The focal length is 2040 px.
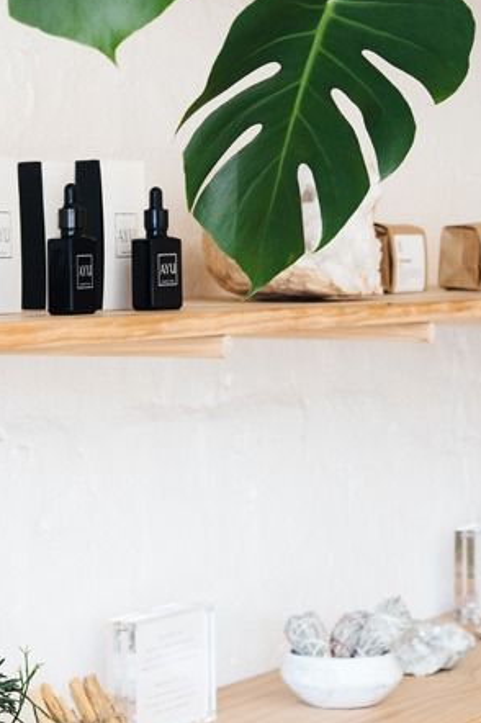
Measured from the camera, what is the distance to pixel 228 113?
1.34 m

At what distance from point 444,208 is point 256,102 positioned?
4.36 ft

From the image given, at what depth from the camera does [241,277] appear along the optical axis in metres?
2.04

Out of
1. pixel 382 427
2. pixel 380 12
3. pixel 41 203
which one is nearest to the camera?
pixel 380 12

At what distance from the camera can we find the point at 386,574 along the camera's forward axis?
8.46 ft

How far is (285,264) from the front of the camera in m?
1.25

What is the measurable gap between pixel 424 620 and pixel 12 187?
1.10 metres

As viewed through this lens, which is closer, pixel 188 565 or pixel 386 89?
pixel 386 89

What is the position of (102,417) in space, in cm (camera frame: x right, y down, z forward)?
(-14, 6, 205)

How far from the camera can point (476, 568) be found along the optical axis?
8.77ft

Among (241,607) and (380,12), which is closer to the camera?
(380,12)

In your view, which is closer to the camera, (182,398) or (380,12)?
(380,12)

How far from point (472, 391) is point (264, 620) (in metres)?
0.60

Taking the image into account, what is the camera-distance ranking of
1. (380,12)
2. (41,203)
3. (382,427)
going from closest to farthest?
(380,12), (41,203), (382,427)

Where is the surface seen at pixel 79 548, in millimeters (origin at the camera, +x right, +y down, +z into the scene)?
(-159, 184, 2010)

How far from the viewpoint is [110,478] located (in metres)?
2.06

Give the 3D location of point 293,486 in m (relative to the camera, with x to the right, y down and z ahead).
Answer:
(0.06, 0.14, 2.37)

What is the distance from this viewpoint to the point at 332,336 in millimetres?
2089

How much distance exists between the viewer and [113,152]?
2052mm

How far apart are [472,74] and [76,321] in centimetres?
129

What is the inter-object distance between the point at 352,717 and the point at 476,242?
0.60 m

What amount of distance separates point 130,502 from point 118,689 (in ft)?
0.65

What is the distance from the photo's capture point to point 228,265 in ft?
6.73
